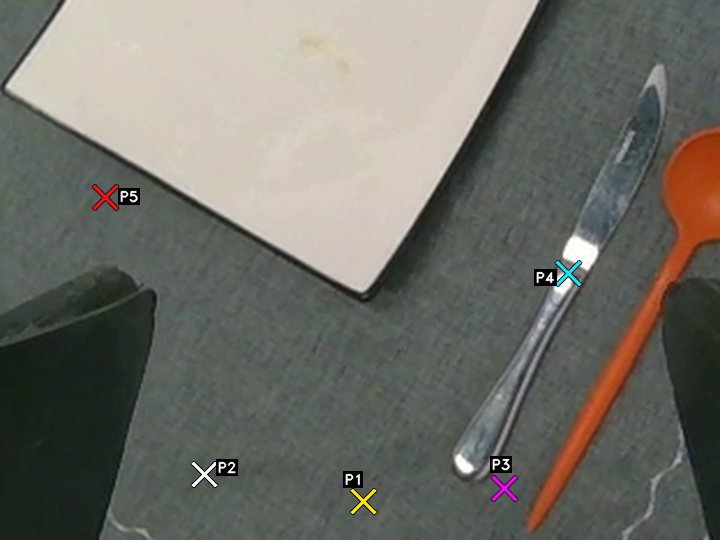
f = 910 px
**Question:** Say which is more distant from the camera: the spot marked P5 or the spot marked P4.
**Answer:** The spot marked P5.

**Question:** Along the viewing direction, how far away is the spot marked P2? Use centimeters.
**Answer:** 40.6 cm.

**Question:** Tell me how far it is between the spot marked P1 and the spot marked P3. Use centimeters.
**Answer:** 5.9 cm.

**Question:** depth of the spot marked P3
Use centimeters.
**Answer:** 36.7 cm.

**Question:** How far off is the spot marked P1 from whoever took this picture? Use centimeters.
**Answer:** 38.4 cm.

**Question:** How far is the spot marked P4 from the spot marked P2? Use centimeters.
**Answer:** 17.8 cm.

